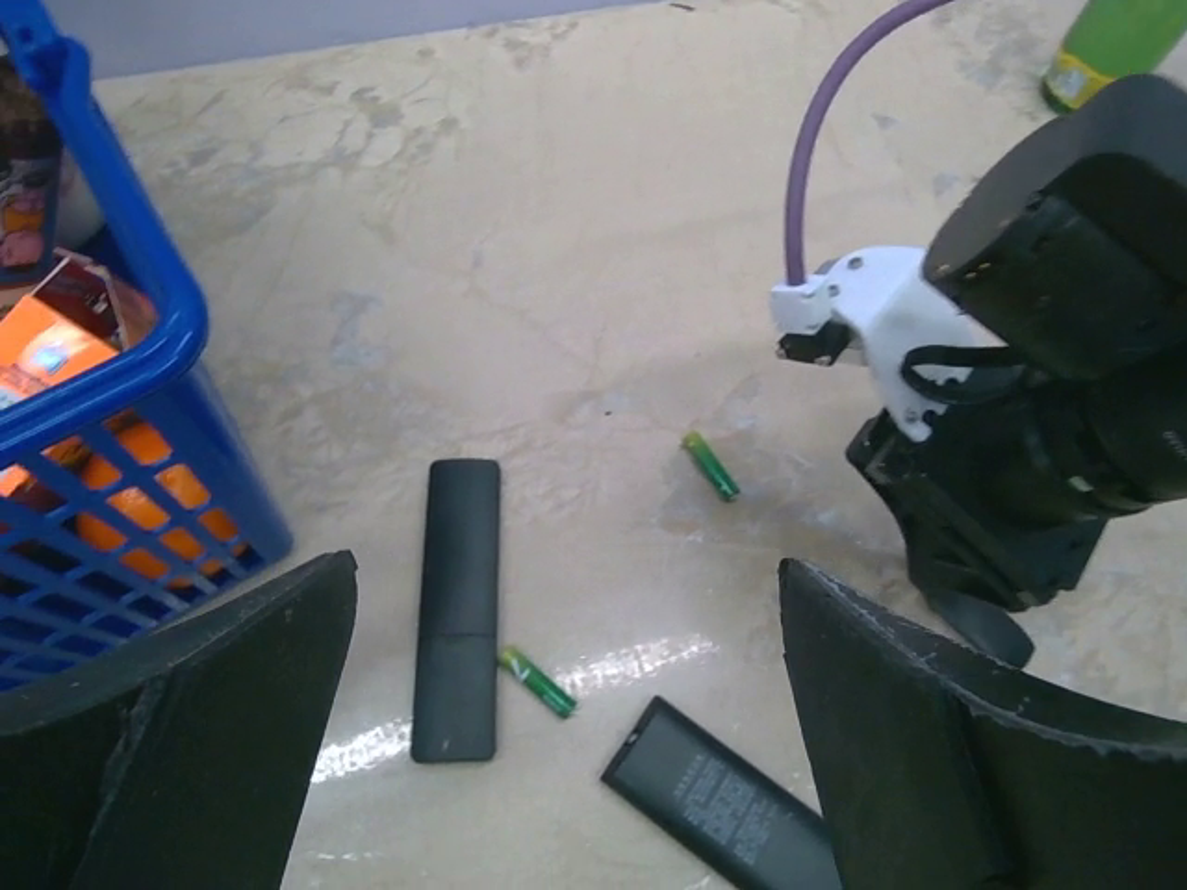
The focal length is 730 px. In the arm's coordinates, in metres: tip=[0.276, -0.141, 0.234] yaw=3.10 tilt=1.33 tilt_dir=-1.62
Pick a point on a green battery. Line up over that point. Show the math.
Green battery: pixel (512, 659)
Going straight down, the gripper lands at: (563, 719)
Gap right in the image ~ -0.025 m
Gap up in the image ~ 0.026 m
Image right, in the arm's axes = (cos(yaw), sin(yaw)) = (cos(3.10), sin(3.10)) = (-0.999, 0.042)
Image up, in the arm's axes = (-sin(yaw), cos(yaw)) = (-0.042, -0.999)
Move = gap right * image right + gap up * image up = -0.025 * (-0.999, 0.042) + 0.026 * (-0.042, -0.999) = (0.024, -0.027) m
New position = tip + move = (0.276, -0.141) + (0.024, -0.027) = (0.300, -0.168) m
Distance to move = sqrt(0.024**2 + (-0.027)**2) = 0.036 m
Lined up to begin with (within 0.02 m)? 0.036 >= 0.02, so no
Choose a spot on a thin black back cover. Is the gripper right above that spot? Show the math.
Thin black back cover: pixel (727, 814)
Going straight down, the gripper lands at: (563, 719)
Gap right in the image ~ 0.073 m
Gap up in the image ~ -0.041 m
Image right, in the arm's axes = (cos(yaw), sin(yaw)) = (cos(3.10), sin(3.10)) = (-0.999, 0.042)
Image up, in the arm's axes = (-sin(yaw), cos(yaw)) = (-0.042, -0.999)
Move = gap right * image right + gap up * image up = 0.073 * (-0.999, 0.042) + (-0.041) * (-0.042, -0.999) = (-0.071, 0.044) m
New position = tip + move = (0.276, -0.141) + (-0.071, 0.044) = (0.205, -0.097) m
Distance to move = sqrt((-0.071)**2 + 0.044**2) = 0.084 m
Lined up (within 0.02 m)? 0.084 >= 0.02, so no
